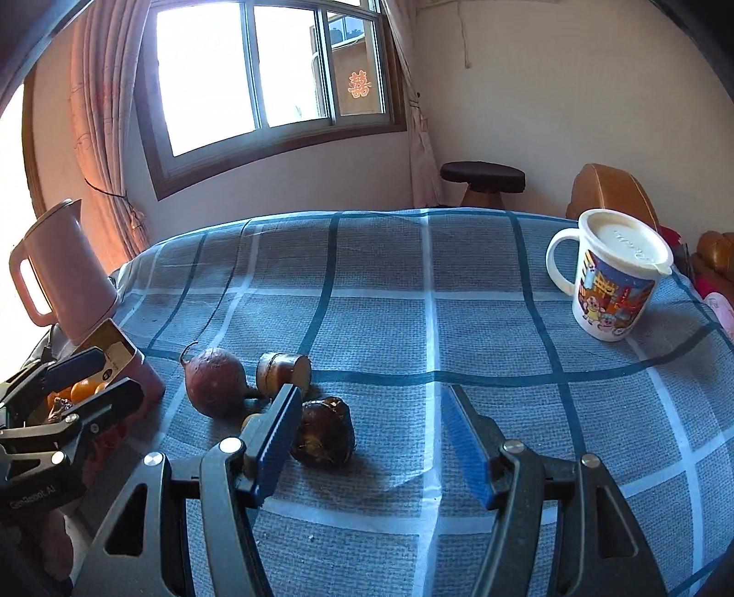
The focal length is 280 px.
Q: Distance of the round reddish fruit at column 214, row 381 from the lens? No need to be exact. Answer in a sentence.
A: By my estimate, the round reddish fruit at column 214, row 381 is 16cm from the camera.
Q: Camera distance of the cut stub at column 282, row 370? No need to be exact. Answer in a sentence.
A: Relative to the camera, the cut stub at column 282, row 370 sits at a depth of 18cm.
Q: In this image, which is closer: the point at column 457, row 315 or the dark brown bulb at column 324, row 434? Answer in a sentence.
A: Between the point at column 457, row 315 and the dark brown bulb at column 324, row 434, the one closer to the camera is the dark brown bulb at column 324, row 434.
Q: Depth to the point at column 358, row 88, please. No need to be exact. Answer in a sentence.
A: The camera is separated from the point at column 358, row 88 by 152cm.
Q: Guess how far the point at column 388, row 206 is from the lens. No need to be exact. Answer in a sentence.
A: From where the picture was taken, the point at column 388, row 206 is about 204cm away.
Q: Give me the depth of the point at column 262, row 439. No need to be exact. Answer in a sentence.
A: Seen from the camera, the point at column 262, row 439 lies at a depth of 8cm.
